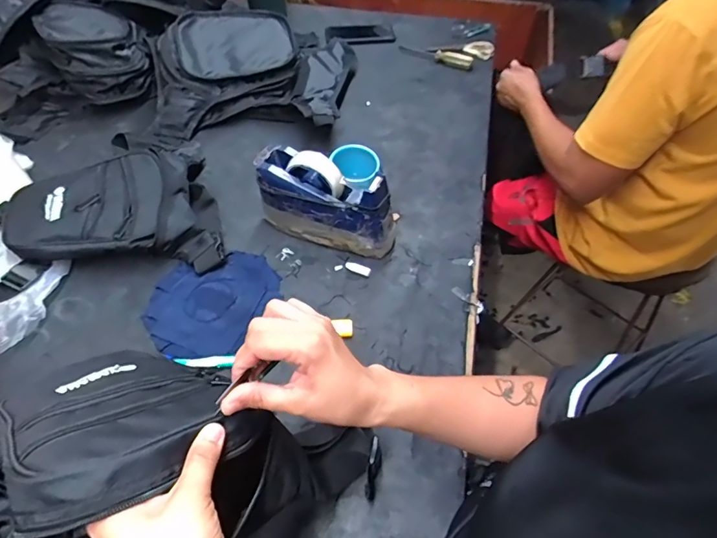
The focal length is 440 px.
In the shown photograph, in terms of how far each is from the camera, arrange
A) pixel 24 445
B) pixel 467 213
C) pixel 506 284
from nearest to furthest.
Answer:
pixel 24 445 < pixel 467 213 < pixel 506 284

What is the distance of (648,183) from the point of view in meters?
0.74

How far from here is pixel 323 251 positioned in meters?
0.66

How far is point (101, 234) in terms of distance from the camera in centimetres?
61.3

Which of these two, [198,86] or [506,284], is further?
[506,284]

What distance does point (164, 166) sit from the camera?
683 millimetres

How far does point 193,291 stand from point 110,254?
158 mm

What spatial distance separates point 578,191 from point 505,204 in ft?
0.88

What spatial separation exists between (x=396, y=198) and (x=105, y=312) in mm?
460

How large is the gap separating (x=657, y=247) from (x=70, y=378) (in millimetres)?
921

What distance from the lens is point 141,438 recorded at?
28.1cm

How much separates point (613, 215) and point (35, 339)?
94.8cm

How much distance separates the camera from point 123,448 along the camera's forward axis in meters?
0.27

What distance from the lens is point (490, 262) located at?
166.3 cm

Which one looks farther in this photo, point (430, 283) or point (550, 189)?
point (550, 189)

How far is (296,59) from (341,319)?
22.83 inches

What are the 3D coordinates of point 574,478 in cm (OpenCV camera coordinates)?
(12.4, 12.0, 25.1)

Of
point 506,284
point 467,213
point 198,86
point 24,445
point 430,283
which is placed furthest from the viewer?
point 506,284

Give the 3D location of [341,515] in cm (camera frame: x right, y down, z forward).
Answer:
(-1.7, 25.1, 44.4)

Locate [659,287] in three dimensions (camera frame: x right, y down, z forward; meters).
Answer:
(0.657, 0.040, 0.953)

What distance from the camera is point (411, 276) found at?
632 millimetres

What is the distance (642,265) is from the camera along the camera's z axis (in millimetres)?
850

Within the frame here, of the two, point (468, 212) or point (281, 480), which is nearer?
point (281, 480)
